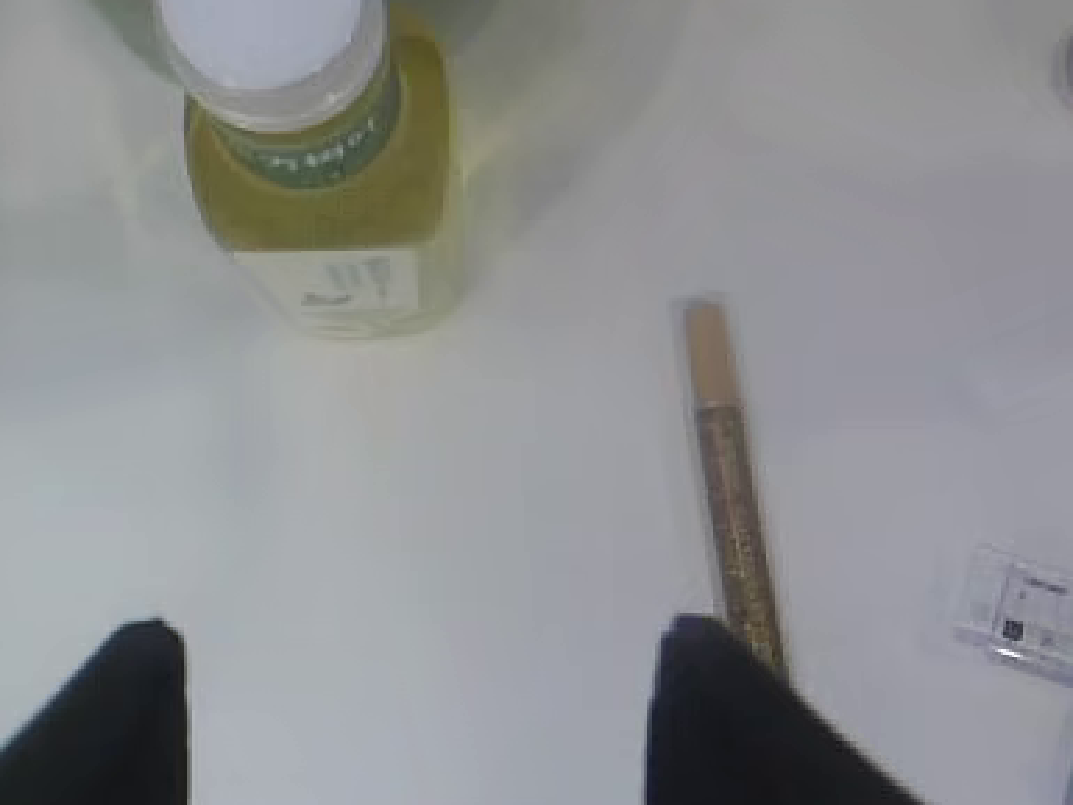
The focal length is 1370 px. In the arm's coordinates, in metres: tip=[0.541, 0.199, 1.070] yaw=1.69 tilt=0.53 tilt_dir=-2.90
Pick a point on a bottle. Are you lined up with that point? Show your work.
Bottle: at (319, 104)
Spot straight below the gripper: (468, 607)
Offset right in the image ≈ -0.024 m
Offset up in the image ≈ 0.096 m
Image right, in the arm's axes = (cos(yaw), sin(yaw)) = (cos(1.69), sin(1.69)) = (-0.119, 0.993)
Image up, in the arm's axes = (-sin(yaw), cos(yaw)) = (-0.993, -0.119)
Move = offset right × image right + offset up × image up = -0.024 × (-0.119, 0.993) + 0.096 × (-0.993, -0.119) = (-0.092, -0.035) m
Goal = tip + move = (0.541, 0.199) + (-0.092, -0.035) = (0.449, 0.164) m
Distance to move = √((-0.092)² + (-0.035)²) = 0.098 m
Lined up (within 0.02 m)? 0.098 ≥ 0.02, so no
